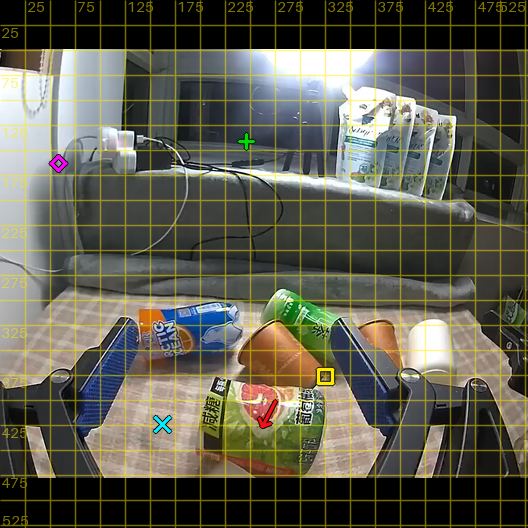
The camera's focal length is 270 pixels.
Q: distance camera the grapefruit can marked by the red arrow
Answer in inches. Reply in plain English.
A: The grapefruit can marked by the red arrow is at a depth of 6.9 inches.
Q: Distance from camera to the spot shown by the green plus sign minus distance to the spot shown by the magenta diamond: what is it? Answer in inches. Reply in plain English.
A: The depth gap between the spot shown by the magenta diamond and the farther spot shown by the green plus sign is 29.8 inches.
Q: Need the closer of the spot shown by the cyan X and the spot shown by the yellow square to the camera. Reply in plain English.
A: For the spot shown by the cyan X versus the spot shown by the yellow square, closer to the camera is the spot shown by the cyan X.
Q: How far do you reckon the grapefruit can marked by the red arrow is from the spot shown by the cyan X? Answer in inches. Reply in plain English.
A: The estimated distance from the spot shown by the cyan X to the grapefruit can marked by the red arrow is 4.8 inches.
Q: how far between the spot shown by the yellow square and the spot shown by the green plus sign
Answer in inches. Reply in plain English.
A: Straight-line distance, the spot shown by the yellow square to the spot shown by the green plus sign: 42.1 inches.
